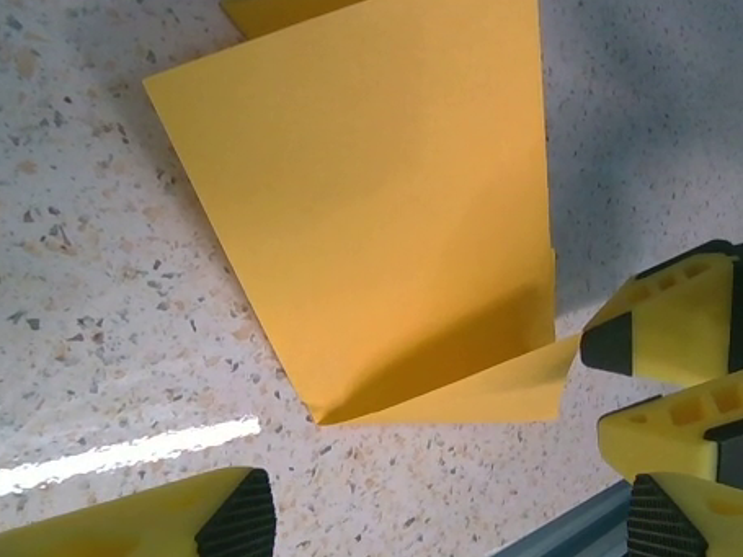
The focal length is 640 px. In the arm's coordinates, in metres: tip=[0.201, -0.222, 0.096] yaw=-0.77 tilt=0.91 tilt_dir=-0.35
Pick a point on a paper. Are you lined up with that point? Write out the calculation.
Paper: at (361, 144)
Where the gripper would land, going straight down: (172, 373)
Offset right in the image ≈ 0.037 m
Offset up in the image ≈ 0.054 m
Image right, in the arm's axes = (cos(yaw), sin(yaw)) = (cos(-0.77), sin(-0.77)) = (0.718, -0.696)
Image up, in the arm's axes = (-sin(yaw), cos(yaw)) = (0.696, 0.718)
Move = offset right * image right + offset up * image up = 0.037 * (0.718, -0.696) + 0.054 * (0.696, 0.718) = (0.064, 0.013) m
Goal = tip + move = (0.201, -0.222) + (0.064, 0.013) = (0.265, -0.209) m
Length of the move = sqrt(0.064^2 + 0.013^2) = 0.065 m
Lined up (within 0.02 m)? 0.065 >= 0.02, so no
